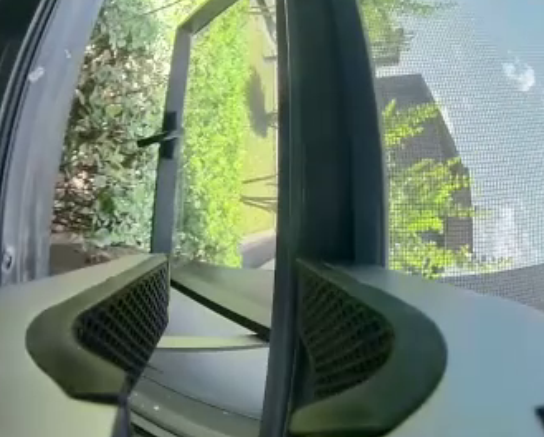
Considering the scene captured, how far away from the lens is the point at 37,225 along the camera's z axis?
1.020 feet

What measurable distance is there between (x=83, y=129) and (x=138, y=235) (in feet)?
0.965

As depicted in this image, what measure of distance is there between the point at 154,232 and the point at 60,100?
0.344 meters

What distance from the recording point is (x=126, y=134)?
54.2 cm

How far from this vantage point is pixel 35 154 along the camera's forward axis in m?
0.278

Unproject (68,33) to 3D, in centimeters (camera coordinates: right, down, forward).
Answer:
(-35.0, -29.1, 26.2)

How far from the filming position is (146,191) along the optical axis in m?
0.601

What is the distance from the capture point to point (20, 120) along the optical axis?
23.0 cm

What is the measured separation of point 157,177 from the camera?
0.535 meters

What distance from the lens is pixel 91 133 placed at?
47.4 cm

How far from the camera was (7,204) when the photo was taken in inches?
9.56

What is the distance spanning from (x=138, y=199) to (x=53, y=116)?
31.2cm

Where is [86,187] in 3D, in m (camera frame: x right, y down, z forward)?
(-0.424, -0.045, 0.491)

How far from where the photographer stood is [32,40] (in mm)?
204

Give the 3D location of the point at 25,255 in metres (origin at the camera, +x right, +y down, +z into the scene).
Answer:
(-0.365, 0.089, 0.293)
